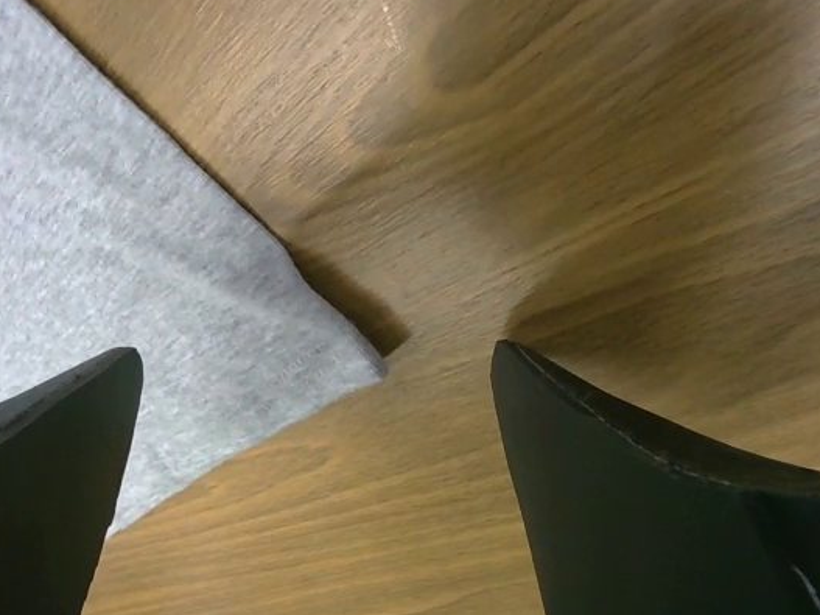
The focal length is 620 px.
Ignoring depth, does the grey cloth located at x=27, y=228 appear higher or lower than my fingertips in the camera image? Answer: Higher
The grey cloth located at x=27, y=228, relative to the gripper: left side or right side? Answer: Left
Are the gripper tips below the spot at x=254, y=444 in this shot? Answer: No
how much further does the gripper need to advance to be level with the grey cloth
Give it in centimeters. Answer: 6.8 cm
